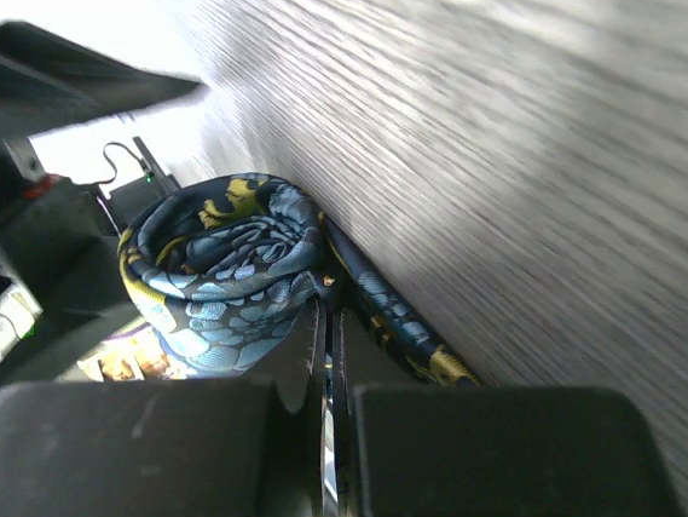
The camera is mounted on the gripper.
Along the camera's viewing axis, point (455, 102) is 7.1cm out.
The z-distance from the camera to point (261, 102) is 14.6cm.
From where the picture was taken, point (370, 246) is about 12.7cm away.
